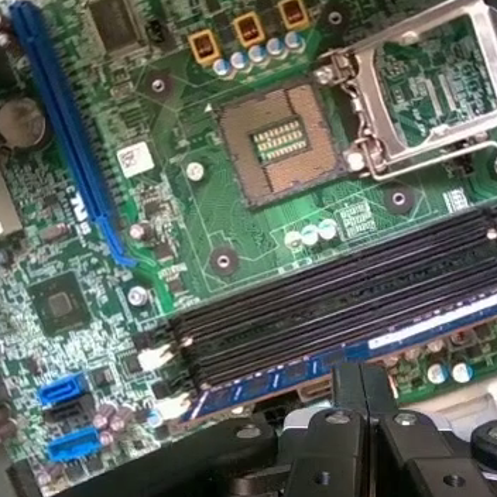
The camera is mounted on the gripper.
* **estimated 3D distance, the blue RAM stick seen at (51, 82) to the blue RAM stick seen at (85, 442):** 149 millimetres
